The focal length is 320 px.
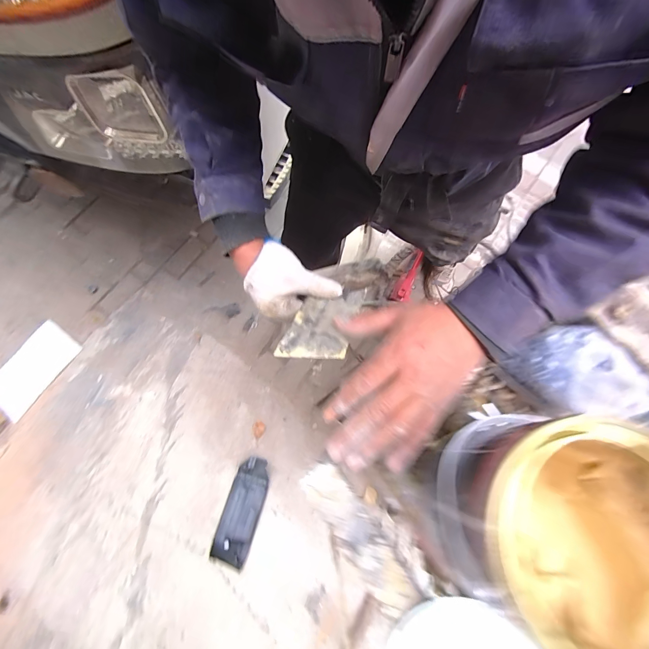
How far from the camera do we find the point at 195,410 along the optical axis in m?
1.154

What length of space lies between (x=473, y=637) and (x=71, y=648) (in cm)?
115.6

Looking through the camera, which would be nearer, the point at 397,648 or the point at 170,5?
the point at 170,5

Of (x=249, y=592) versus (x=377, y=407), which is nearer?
(x=377, y=407)

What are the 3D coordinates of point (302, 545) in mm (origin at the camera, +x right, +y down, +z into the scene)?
(-72, 717, 1031)

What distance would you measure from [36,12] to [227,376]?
100.8 cm

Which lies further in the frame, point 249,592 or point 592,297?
point 249,592

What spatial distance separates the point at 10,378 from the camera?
49.67 inches

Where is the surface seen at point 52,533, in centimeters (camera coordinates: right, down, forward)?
(-81.6, 62.8, 95.4)

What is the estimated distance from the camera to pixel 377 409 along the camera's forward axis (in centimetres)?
28.5

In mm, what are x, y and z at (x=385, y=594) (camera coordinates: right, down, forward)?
(61, 270, 317)

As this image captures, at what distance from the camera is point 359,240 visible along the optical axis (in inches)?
53.17

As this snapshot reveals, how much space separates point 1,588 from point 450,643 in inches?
49.41

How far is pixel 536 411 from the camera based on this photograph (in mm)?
363

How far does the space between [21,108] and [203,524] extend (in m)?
1.122

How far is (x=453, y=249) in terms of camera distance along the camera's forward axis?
2.739 feet

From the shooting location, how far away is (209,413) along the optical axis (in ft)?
3.799

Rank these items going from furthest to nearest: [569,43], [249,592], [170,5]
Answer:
[249,592] > [170,5] > [569,43]

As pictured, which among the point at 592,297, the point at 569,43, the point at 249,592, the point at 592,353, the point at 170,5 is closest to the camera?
the point at 569,43

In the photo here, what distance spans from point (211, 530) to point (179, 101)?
3.696 feet

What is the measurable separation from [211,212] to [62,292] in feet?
4.379

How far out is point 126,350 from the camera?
1203 millimetres

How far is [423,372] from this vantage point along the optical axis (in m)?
0.283
